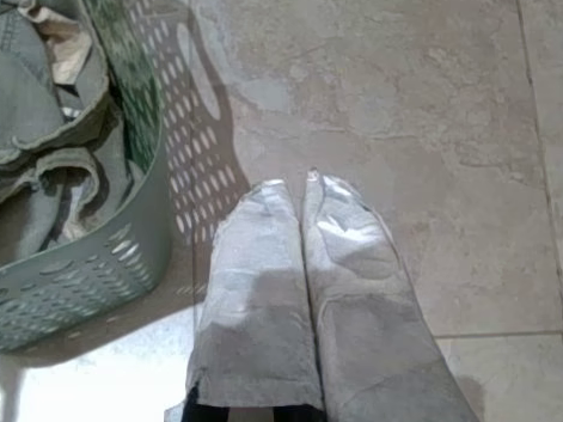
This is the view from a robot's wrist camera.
Calculate the distance from pixel (40, 215) to pixel (548, 182). Measure in inches.
Answer: about 18.2 inches
Estimate how far from the lens pixel (495, 54) is. Measure in inches.
Answer: about 30.2 inches
Judge whether pixel (219, 83) lies more than 38 inches away from the camera.
Answer: no
Guess how far pixel (222, 41) is from the lens. Measure in inches.
Answer: about 30.1 inches
From this vantage point, how far off is pixel (422, 92) (inches)?
Answer: about 29.7 inches
Pixel (495, 54) is how far from pixel (222, 41) (inches)?
Answer: about 10.5 inches
So how far away from us is pixel (40, 215) in this picture (inches)?
Answer: about 25.9 inches
